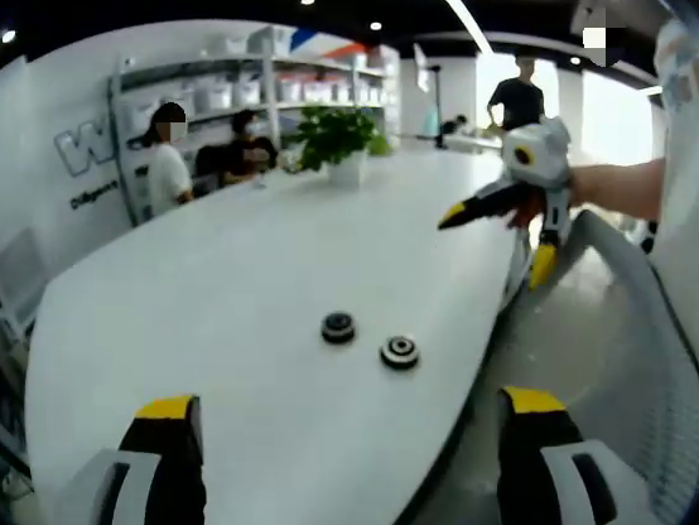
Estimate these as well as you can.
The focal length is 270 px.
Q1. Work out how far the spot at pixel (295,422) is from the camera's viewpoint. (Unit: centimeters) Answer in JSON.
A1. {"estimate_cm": 22.5}

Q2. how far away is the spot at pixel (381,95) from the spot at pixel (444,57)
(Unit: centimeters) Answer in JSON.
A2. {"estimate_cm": 203.9}

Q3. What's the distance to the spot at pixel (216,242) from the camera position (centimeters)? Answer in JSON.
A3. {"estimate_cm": 60.7}

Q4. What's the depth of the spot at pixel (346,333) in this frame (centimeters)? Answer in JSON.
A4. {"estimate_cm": 30.5}

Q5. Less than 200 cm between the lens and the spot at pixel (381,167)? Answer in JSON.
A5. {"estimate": true}

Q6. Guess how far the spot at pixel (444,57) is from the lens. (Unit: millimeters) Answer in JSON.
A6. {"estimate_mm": 4018}

